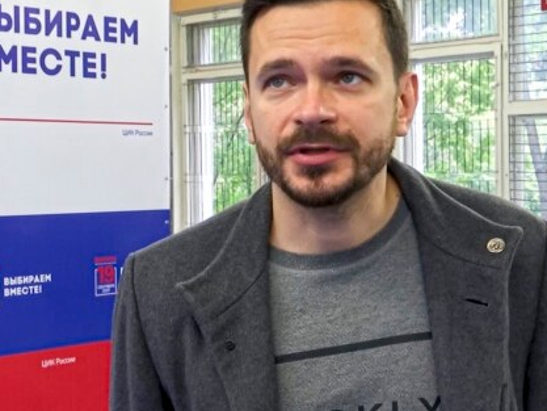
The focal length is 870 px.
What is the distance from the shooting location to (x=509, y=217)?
5.42 feet

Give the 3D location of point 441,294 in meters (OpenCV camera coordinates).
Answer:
(0.30, 0.16, 1.55)

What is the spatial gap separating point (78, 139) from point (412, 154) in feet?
17.6

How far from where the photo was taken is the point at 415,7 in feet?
25.2

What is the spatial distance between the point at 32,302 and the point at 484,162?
5.34m

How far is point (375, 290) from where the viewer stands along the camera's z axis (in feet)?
5.15

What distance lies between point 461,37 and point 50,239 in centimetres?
539

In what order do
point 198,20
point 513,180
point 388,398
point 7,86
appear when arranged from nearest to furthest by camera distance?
point 388,398
point 7,86
point 513,180
point 198,20

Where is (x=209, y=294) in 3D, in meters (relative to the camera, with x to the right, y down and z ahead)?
(-0.11, 0.16, 1.55)

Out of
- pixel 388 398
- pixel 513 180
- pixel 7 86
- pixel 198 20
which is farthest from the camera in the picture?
pixel 198 20

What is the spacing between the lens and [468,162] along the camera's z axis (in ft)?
24.5

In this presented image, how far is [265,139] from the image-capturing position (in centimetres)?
157

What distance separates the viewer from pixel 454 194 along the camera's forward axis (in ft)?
5.69

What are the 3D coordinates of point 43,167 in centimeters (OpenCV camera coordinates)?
(-73, -12, 275)

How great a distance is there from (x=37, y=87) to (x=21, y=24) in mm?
200

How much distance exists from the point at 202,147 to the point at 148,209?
6392 mm

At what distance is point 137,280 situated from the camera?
1611 millimetres

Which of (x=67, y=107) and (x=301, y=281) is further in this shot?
(x=67, y=107)

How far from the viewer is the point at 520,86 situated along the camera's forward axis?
712 centimetres

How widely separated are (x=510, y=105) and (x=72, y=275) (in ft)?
16.8

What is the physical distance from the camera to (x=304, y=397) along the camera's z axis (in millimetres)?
1494

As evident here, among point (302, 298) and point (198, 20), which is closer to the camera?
point (302, 298)

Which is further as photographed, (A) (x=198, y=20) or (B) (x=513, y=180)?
(A) (x=198, y=20)
